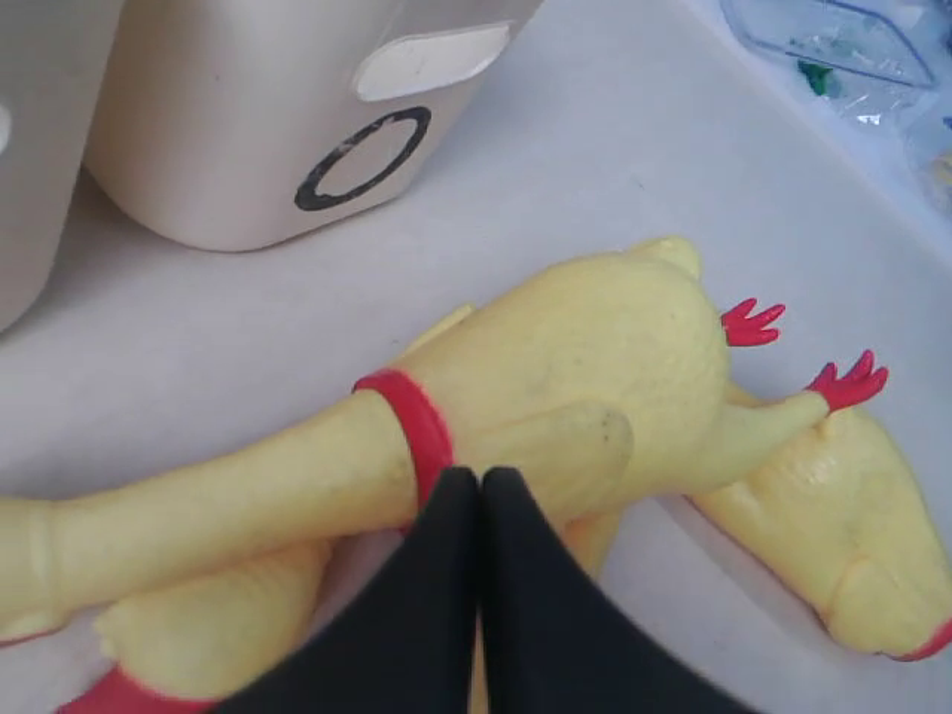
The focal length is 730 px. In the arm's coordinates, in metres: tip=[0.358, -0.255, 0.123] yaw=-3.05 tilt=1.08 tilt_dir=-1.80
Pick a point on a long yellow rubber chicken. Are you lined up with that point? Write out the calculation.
Long yellow rubber chicken: at (592, 368)
Going straight down, the gripper lands at: (273, 651)
Offset right in the picture ≈ 0.059 m
Offset up in the picture ≈ 0.069 m
Picture right, in the arm's axes = (cos(yaw), sin(yaw)) = (cos(-3.05), sin(-3.05)) = (-0.996, -0.091)
Picture up, in the arm's axes = (-sin(yaw), cos(yaw)) = (0.091, -0.996)
Move = offset right * picture right + offset up * picture up = 0.059 * (-0.996, -0.091) + 0.069 * (0.091, -0.996) = (-0.052, -0.074) m
Target = tip + move = (0.358, -0.255) + (-0.052, -0.074) = (0.306, -0.329) m
Length of the move = sqrt((-0.052)^2 + (-0.074)^2) = 0.090 m
Lined up (within 0.02 m)? 0.090 >= 0.02, so no
